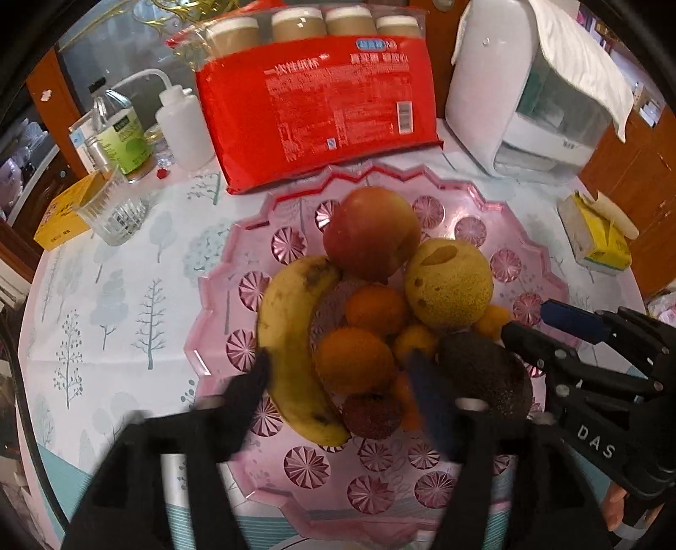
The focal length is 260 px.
To crop away whatever lies beyond the banana, on the side opposite the dark avocado, which edge of the image would you trim, left or right?
=> Left.
If a detector's box for the yellow pear landed squarely on the banana, is the box displaced to the right or left of where it belongs?
=> Left.
Mirror this picture across its vertical midline: is the pink plastic tray at pixel 211,296 now right or left of centre?
=> Right.
A bar sliding in from the left side of the image would reach which one last, the dark avocado or the small dark red fruit at pixel 372,415?
=> The dark avocado.
